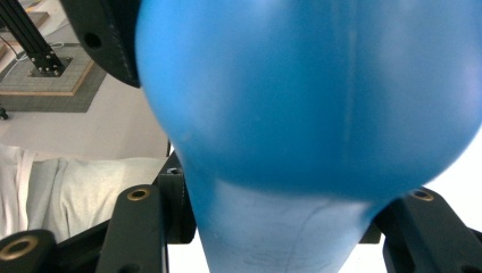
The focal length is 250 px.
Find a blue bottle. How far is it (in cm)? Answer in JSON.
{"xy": [315, 94], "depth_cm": 4.0}
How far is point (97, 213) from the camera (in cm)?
37.8
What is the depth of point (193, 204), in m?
0.069
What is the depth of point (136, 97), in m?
1.230
